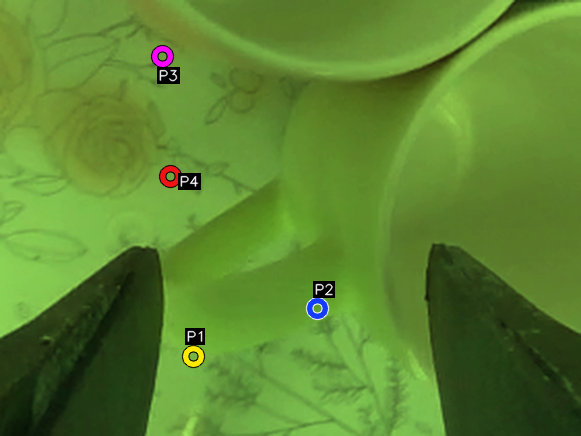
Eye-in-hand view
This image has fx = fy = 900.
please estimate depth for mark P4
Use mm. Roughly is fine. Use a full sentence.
The camera is separated from mark P4 by 242mm.
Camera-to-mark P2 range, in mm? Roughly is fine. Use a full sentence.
The camera is separated from mark P2 by 165mm.
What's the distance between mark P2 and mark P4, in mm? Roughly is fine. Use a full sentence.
Going straight from mark P2 to mark P4 covers 90mm.
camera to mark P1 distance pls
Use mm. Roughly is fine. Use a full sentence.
The estimated depth of mark P1 from the camera is 254mm.
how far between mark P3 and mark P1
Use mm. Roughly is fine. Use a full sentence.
The distance from mark P3 to mark P1 is 84mm.
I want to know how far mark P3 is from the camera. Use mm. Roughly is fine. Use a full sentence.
The depth of mark P3 is 235mm.
